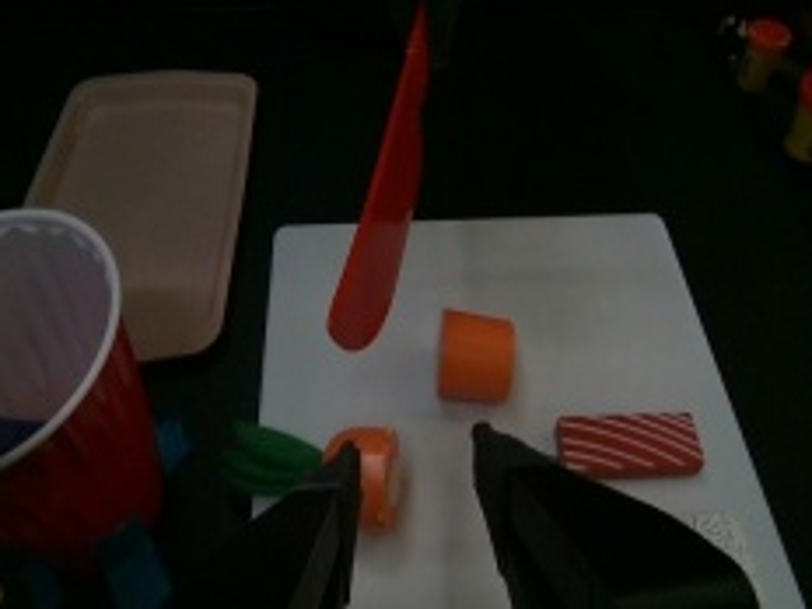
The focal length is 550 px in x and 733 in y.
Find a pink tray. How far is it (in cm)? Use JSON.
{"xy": [155, 187], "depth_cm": 40.6}
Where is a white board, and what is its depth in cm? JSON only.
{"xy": [607, 306], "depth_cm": 35.9}
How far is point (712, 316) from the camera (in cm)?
35.9
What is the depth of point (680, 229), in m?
0.40
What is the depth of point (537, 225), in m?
0.39
